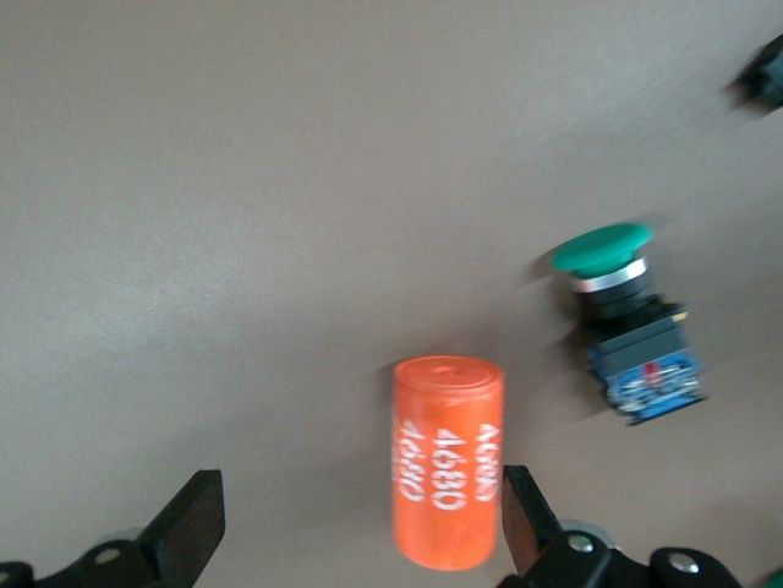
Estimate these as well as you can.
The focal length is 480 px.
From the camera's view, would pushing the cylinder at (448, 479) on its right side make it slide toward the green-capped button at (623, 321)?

No.

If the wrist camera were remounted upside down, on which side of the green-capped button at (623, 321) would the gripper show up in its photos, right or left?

Right.

